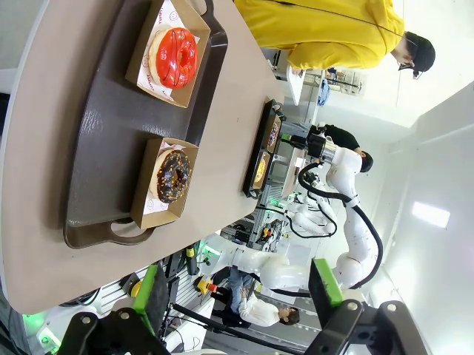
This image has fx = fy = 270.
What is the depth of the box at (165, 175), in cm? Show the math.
True size ≈ 15.1 cm
Edges: (153, 226), (174, 139)
Size in pixels = sqrt((174 - 153)^2 + (226 - 139)^2) = 89 px
Depth = focal length * true size / size in pixels = 270 * 15.1 / 89 = 45.8 cm
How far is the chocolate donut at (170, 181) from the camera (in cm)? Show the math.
True size ≈ 8.9 cm
Edges: (165, 202), (177, 150)
Size in pixels = sqrt((177 - 165)^2 + (202 - 150)^2) = 53 px
Depth = focal length * true size / size in pixels = 270 * 8.9 / 53 = 45.3 cm
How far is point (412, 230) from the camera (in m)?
3.10
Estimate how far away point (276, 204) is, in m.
2.97
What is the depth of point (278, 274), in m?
1.07
